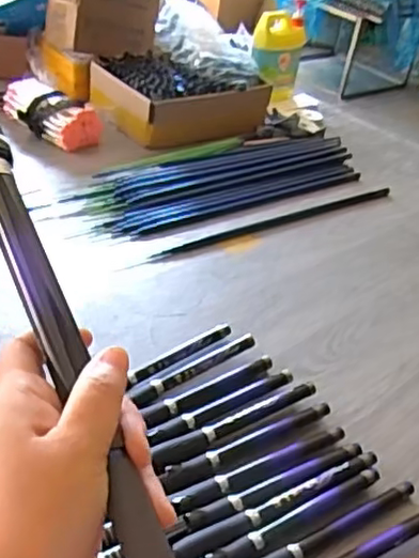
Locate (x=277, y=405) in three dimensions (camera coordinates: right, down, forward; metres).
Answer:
(0.086, 0.161, 0.858)

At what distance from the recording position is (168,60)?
166.8cm

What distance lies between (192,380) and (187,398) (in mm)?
44

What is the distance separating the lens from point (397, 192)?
147.9cm

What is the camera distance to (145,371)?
891 millimetres

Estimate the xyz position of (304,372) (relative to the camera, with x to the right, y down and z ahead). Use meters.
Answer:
(0.132, 0.131, 0.949)

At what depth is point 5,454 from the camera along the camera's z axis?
25.5 centimetres

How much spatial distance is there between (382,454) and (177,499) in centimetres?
27.0

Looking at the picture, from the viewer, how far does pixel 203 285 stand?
3.582ft

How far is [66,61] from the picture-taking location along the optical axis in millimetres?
1640

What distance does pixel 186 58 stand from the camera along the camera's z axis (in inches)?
65.12

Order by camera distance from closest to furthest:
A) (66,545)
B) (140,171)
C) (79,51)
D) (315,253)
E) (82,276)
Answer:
(66,545), (82,276), (315,253), (140,171), (79,51)

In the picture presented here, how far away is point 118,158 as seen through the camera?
1428 mm

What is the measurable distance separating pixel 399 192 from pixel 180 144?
19.22 inches

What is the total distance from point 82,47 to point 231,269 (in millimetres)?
765

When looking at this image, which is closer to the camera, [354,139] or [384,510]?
[384,510]

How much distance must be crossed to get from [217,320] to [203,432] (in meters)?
0.249

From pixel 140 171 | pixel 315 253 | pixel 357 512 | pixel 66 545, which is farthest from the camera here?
pixel 140 171

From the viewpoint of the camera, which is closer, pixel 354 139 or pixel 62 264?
pixel 62 264

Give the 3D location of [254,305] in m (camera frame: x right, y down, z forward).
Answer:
(0.071, 0.041, 1.066)

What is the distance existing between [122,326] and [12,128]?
0.681 meters

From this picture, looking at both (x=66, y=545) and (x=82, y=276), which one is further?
(x=82, y=276)

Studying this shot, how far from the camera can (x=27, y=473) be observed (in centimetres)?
25.0
